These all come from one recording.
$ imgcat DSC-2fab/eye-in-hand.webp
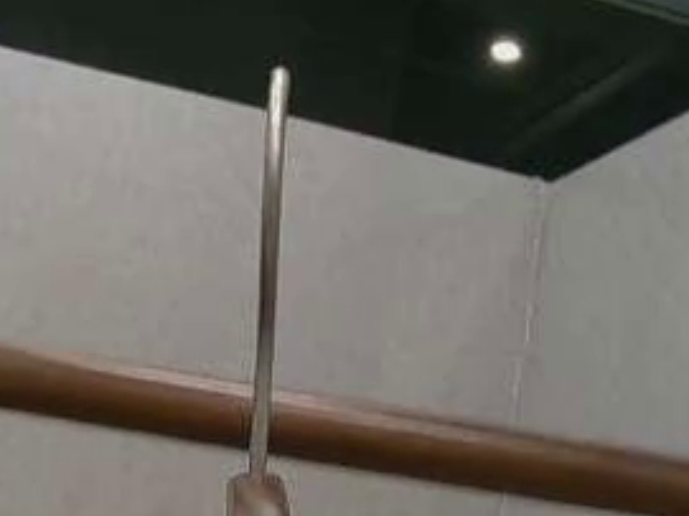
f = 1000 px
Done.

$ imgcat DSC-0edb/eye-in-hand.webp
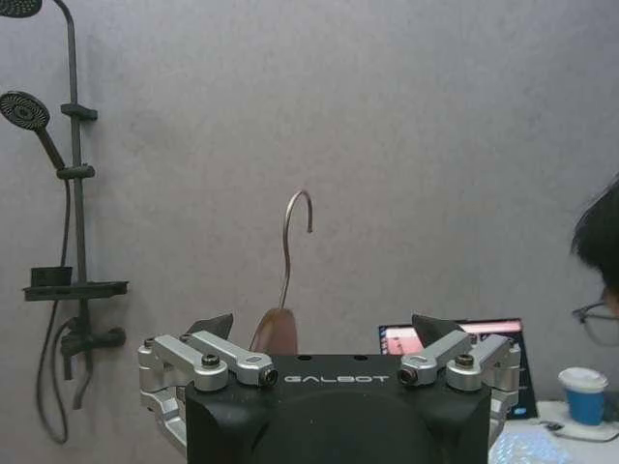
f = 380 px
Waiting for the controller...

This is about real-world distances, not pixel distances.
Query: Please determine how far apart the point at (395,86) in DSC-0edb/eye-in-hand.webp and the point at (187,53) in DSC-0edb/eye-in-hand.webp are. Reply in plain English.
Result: Straight-line distance, the point at (395,86) in DSC-0edb/eye-in-hand.webp to the point at (187,53) in DSC-0edb/eye-in-hand.webp: 0.660 m.
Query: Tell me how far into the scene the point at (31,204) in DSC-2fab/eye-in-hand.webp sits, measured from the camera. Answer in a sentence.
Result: The point at (31,204) in DSC-2fab/eye-in-hand.webp has a depth from the camera of 0.941 m.
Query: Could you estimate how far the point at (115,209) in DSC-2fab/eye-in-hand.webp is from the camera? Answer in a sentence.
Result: The point at (115,209) in DSC-2fab/eye-in-hand.webp sits 0.962 m from the camera.
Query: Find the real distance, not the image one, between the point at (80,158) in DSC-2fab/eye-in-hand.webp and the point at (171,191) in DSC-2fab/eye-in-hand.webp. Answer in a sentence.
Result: The direct distance between the point at (80,158) in DSC-2fab/eye-in-hand.webp and the point at (171,191) in DSC-2fab/eye-in-hand.webp works out to 0.094 m.
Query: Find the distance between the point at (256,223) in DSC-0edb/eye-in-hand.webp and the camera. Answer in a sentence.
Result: The range from the camera to the point at (256,223) in DSC-0edb/eye-in-hand.webp is 1.168 m.
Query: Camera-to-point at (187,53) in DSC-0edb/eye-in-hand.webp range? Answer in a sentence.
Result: The picture puts the point at (187,53) in DSC-0edb/eye-in-hand.webp at a depth of 1.196 m.
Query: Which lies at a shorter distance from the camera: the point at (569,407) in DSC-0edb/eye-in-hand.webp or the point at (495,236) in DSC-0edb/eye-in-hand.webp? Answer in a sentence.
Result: Between the point at (569,407) in DSC-0edb/eye-in-hand.webp and the point at (495,236) in DSC-0edb/eye-in-hand.webp, the lens is nearest to the point at (569,407) in DSC-0edb/eye-in-hand.webp.
